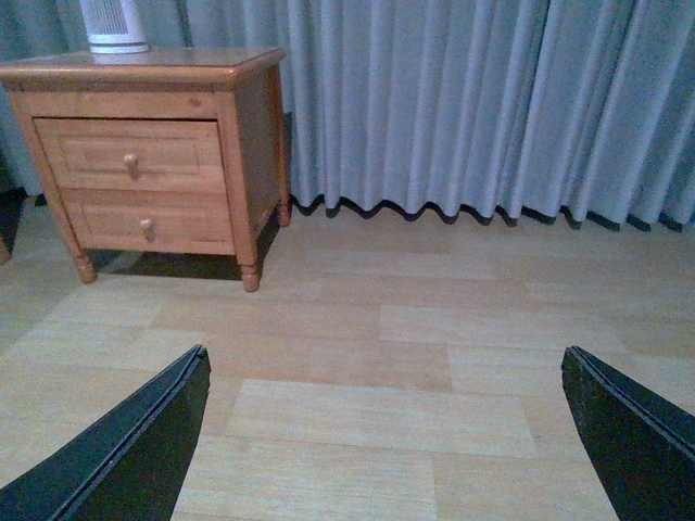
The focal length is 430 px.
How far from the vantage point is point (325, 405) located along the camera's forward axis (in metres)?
0.761

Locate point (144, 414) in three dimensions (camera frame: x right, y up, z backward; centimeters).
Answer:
(-3.6, -2.6, -7.6)

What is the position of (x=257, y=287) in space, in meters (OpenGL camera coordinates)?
(-0.220, -0.052, -1.059)

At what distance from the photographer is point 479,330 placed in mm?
941

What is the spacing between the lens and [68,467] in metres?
0.065

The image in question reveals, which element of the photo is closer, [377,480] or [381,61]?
[377,480]

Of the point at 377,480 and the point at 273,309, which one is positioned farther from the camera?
the point at 273,309

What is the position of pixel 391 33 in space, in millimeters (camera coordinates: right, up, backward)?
(107, 572, -1055)

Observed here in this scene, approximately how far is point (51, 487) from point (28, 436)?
81.6cm

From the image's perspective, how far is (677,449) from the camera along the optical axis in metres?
0.070

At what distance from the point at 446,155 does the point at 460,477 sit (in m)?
0.855

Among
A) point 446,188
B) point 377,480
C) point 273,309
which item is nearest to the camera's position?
point 377,480

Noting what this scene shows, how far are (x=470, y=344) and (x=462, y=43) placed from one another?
2.390 feet

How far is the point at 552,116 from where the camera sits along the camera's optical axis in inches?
44.53

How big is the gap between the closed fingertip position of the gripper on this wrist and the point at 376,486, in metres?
0.609

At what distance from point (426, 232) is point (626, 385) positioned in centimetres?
125.6

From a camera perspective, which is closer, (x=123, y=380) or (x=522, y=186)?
(x=123, y=380)

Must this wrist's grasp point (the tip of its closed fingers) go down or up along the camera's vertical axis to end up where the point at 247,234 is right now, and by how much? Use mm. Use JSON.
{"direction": "up", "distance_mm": 87}

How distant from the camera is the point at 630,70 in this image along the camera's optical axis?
106.1 centimetres

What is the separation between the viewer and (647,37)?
1022 millimetres

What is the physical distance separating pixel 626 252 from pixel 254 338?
1.048m

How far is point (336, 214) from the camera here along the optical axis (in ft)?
4.651

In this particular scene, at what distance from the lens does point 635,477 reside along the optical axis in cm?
7.9

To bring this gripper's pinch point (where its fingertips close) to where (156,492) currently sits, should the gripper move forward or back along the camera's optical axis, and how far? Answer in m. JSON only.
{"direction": "back", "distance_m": 0.021}

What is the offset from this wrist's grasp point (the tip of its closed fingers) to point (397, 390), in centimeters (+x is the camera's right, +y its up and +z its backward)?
(8.4, -20.6, -69.3)

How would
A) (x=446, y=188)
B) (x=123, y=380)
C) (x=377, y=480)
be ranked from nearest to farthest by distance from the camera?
(x=377, y=480) < (x=123, y=380) < (x=446, y=188)

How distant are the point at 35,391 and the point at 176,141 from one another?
1.708 ft
